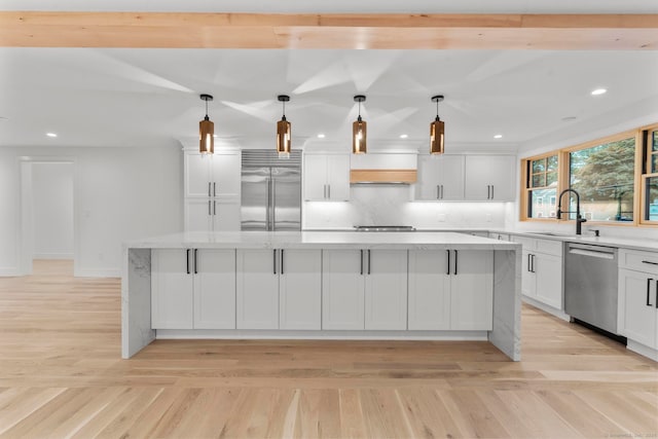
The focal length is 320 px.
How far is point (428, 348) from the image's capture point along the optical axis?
270 centimetres

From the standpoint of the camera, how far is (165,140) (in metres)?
5.21

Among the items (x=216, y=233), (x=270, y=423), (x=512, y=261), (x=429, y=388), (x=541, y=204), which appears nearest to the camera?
(x=270, y=423)

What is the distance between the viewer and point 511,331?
2516 millimetres

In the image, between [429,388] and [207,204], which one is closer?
[429,388]

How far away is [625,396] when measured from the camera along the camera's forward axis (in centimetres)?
202

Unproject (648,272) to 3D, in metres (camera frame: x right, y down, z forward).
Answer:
(2.54, 0.43, 2.55)

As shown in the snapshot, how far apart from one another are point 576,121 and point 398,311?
3501 millimetres

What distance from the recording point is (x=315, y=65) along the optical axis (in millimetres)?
2490

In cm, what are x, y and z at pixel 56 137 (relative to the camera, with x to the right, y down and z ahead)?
(-432, -130, 507)

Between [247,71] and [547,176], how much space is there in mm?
4628

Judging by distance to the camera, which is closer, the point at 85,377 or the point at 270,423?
the point at 270,423

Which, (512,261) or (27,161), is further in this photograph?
(27,161)

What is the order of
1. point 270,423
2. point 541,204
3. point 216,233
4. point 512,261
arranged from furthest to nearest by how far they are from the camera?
point 541,204 → point 216,233 → point 512,261 → point 270,423

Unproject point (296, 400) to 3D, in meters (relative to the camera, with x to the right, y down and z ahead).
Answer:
(-0.20, 1.10, 1.95)

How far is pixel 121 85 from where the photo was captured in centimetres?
291

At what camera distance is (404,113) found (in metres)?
3.74

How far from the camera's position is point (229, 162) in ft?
16.7

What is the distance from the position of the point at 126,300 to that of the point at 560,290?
4.23 meters

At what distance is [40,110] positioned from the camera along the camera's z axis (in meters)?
3.68

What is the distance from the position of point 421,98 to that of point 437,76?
51cm

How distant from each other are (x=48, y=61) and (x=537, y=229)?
604 centimetres

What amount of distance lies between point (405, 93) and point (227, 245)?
2.15m
